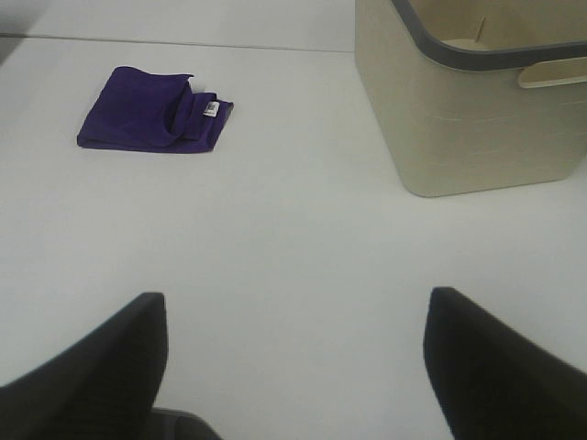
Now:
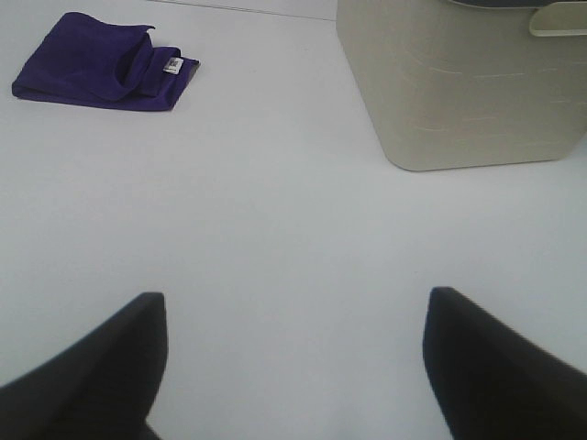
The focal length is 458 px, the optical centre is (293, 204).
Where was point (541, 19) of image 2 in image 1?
[528, 75]
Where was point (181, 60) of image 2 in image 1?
[217, 104]
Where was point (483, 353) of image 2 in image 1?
on the gripper
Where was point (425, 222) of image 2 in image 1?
[438, 245]
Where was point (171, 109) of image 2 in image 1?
[211, 150]
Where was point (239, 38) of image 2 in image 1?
[267, 77]
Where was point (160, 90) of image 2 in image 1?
[201, 133]
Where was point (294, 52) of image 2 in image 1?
[317, 87]
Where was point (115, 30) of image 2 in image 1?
[160, 80]
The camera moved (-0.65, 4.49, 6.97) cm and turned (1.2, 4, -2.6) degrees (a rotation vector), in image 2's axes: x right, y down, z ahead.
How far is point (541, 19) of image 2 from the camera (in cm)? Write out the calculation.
In image 1: (528, 75)
Lens distortion: small
With the camera's turn undone = (528, 75) rotated by (-1.2, -4, 2.6) degrees = (493, 99)
Disparity in y = 99 - 19 = 80 px
Pixels from centre = 99 - 204 = -105 px
Depth = (focal length · move down - pixels from centre · move ahead) / disparity = (458 · 4.49 - (-105) · 6.97) / 80 = (2056.42 - (-731.85)) / 80 = 2788.27 / 80 = 34.9 cm
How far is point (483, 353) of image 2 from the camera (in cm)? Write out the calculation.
In image 1: it moves with the camera, so can't triangulate
Estimated depth ≈ 8.9 cm
